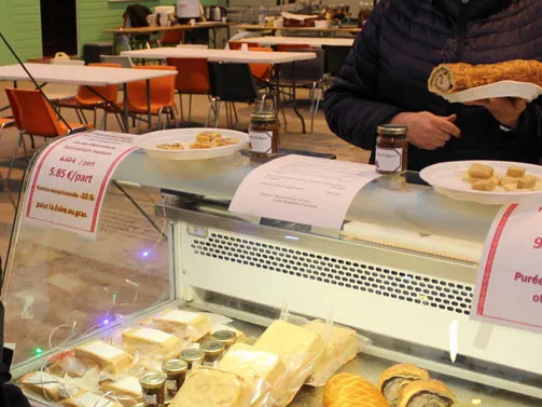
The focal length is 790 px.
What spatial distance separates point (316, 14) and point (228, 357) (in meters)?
11.6

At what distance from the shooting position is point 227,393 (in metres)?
1.68

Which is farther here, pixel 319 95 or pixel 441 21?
pixel 319 95

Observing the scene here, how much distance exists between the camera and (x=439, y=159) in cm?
214

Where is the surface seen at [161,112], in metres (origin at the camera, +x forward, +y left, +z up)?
(8.03, 1.12, 0.92)

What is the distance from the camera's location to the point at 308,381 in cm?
185

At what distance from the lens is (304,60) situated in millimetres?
9527

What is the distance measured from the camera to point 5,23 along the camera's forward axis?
13.8 metres

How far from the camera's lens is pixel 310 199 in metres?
1.56

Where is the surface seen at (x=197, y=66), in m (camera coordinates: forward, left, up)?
(9.18, 0.85, 1.59)

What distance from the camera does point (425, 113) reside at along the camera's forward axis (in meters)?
1.85

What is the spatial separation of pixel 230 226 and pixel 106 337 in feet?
1.52

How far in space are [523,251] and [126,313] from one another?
1.26m

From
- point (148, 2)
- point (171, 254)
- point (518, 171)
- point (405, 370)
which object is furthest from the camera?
point (148, 2)

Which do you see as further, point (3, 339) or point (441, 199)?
point (3, 339)

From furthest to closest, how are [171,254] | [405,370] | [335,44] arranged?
[335,44] → [171,254] → [405,370]

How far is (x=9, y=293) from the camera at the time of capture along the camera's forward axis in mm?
2068

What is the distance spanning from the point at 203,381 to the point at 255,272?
0.42 m

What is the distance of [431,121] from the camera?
5.97 ft

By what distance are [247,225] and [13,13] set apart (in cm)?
1324

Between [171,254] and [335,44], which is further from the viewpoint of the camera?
[335,44]

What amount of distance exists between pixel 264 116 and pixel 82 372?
77 cm

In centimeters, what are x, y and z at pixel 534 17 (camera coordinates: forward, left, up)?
(201, -67, 47)
